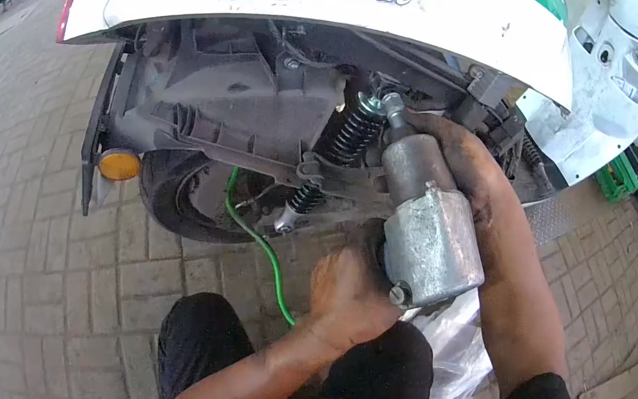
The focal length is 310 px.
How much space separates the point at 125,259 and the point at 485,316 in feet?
3.036

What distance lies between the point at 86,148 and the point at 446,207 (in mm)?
376

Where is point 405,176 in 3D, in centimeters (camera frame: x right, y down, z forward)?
(7.3, -2.0, 25.1)

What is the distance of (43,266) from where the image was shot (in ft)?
2.237

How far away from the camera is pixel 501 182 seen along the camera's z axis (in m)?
0.241

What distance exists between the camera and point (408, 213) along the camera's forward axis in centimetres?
23.7

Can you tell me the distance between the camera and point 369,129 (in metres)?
0.358

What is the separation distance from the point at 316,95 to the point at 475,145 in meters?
0.170

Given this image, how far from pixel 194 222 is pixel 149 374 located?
0.462 meters

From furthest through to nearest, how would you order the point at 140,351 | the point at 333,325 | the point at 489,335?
the point at 140,351, the point at 489,335, the point at 333,325

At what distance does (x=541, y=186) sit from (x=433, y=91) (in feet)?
2.402

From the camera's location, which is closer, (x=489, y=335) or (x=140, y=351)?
(x=489, y=335)

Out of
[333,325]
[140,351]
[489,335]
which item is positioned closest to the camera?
[333,325]

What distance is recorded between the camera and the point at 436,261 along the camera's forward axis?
21.2 cm

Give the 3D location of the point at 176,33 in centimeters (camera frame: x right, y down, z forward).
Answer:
(-17.4, -20.6, 30.5)

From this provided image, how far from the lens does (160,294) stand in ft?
2.571

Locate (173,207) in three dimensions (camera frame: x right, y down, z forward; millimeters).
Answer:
(-289, 16, 558)

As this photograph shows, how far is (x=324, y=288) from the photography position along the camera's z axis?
271mm

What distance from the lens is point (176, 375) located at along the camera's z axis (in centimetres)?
45.6

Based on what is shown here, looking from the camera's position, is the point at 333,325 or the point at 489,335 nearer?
the point at 333,325

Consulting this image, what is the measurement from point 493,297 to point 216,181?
1.563ft

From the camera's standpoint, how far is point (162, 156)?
44.5cm
